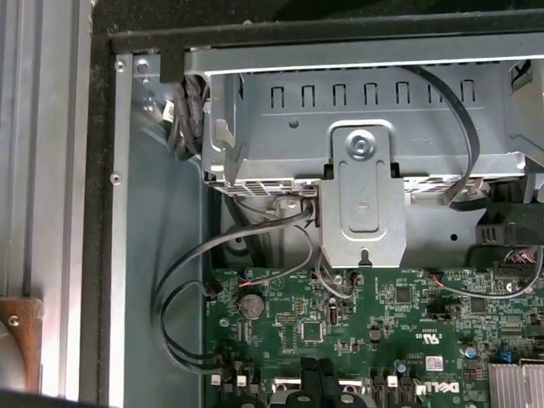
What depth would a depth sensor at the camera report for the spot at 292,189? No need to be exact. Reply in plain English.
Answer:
Maybe 251 mm.
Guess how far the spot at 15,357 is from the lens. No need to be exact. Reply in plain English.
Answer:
I'd say 300 mm.
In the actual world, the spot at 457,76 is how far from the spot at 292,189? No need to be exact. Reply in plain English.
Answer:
About 127 mm apart.
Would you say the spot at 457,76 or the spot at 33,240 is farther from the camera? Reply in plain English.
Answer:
The spot at 33,240 is the farther one.
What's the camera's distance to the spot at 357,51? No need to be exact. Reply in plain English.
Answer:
137 mm or so.
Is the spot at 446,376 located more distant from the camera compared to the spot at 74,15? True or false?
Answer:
False
